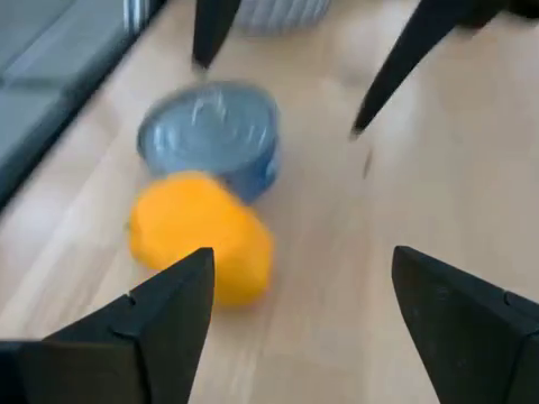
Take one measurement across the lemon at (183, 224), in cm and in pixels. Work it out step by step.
True span ≈ 7.2 cm
Opposite edges: (136, 198), (271, 272)
Span in pixels = √((271 - 136)² + (272 - 198)²) = 154 px
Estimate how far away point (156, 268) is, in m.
0.155
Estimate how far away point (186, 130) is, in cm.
22.2
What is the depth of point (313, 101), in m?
0.277
